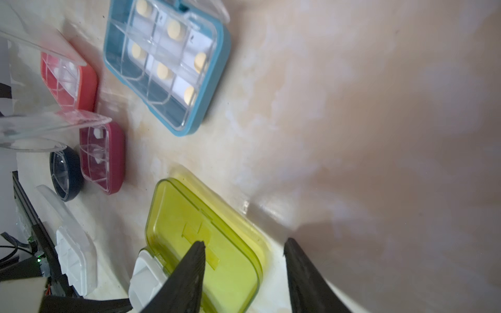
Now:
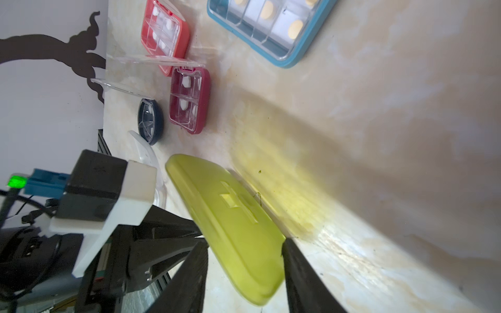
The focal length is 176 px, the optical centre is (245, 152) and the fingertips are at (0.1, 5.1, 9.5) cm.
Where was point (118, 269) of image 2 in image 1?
out of view
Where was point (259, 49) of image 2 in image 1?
[158, 115]
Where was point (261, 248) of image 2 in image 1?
out of view
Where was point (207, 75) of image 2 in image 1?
[116, 129]
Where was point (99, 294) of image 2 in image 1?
out of view
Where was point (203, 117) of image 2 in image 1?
[119, 174]
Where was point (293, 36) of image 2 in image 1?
[187, 104]
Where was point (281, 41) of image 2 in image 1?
[183, 103]
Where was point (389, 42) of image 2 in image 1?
[273, 118]
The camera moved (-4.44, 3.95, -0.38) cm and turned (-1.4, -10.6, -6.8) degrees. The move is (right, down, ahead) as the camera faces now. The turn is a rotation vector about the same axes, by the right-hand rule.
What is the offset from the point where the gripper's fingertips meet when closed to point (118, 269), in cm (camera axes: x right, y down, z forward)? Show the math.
Same point in image 1: out of view, so can't triangulate
Depth ≈ 14.0 cm
Right of the camera ≈ -10.2 cm
Down from the camera ≈ 8.7 cm
From the fingertips = (right, down, depth) - fingertips = (-10.2, 8.7, 14.0) - (0.1, 5.1, 9.5) = (-10.3, 3.6, 4.5) cm
Between the fingers? no
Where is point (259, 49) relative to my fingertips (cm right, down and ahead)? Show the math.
Same point in image 1: (158, 115)
Lens distortion: small
Without the rotation = (158, 115) rotated by (1.4, 10.6, 6.8) degrees = (200, 106)
Disparity in x = 200 - 259 = -59 px
Pixels from centre = 200 - 245 = -45 px
Depth = (focal length · move right - pixels from centre · move ahead) / disparity = (176 · (-4.44) - (-45) · (-0.38)) / (-59) = (-781.44 - 17.1) / (-59) = -798.54 / (-59) = 13.5 cm
Right of the camera ≈ 1.1 cm
Down from the camera ≈ -7.4 cm
From the fingertips = (right, down, depth) - fingertips = (1.1, -7.4, 13.5) - (0.1, 5.1, 9.5) = (1.0, -12.5, 4.0) cm
Between the fingers? no
